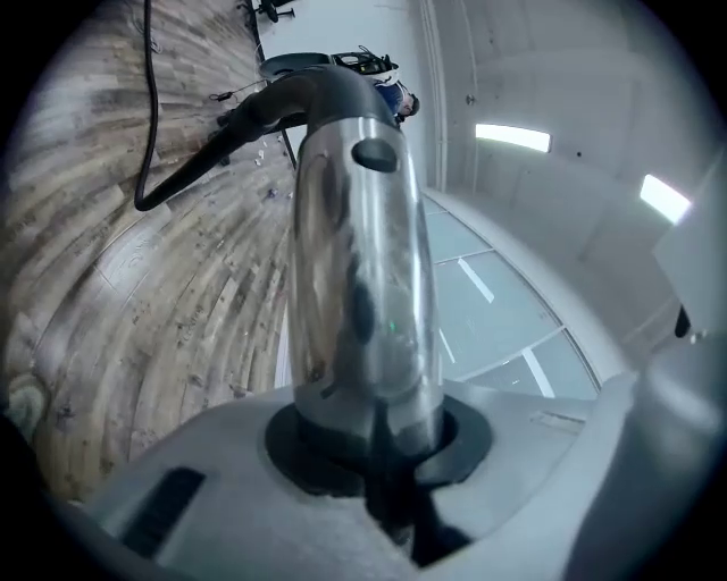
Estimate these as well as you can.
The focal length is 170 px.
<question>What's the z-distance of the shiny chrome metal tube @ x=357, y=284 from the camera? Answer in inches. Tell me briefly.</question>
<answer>From the lens, the shiny chrome metal tube @ x=357, y=284 is about 2.4 inches away.</answer>
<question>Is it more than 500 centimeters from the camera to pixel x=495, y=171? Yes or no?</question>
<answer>no</answer>
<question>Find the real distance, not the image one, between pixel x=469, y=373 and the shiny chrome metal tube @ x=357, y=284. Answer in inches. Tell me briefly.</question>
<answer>Straight-line distance, pixel x=469, y=373 to the shiny chrome metal tube @ x=357, y=284: 52.0 inches.</answer>
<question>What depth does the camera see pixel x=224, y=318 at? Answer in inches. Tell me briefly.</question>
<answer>The distance between the lens and pixel x=224, y=318 is 32.9 inches.</answer>
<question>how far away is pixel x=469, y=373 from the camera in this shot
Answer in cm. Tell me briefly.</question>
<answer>The distance from the camera to pixel x=469, y=373 is 102.9 centimeters.</answer>
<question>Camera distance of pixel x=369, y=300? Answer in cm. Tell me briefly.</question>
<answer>The range from the camera to pixel x=369, y=300 is 6.0 centimeters.</answer>
